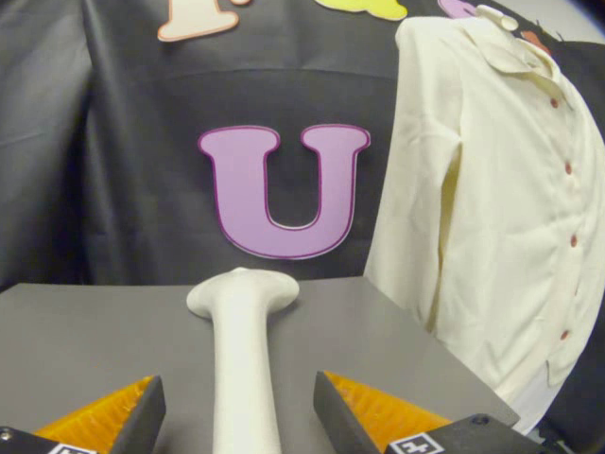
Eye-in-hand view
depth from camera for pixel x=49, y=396 12.2 cm
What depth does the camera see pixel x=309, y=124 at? 55.4 cm
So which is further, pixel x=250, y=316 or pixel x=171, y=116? pixel x=171, y=116
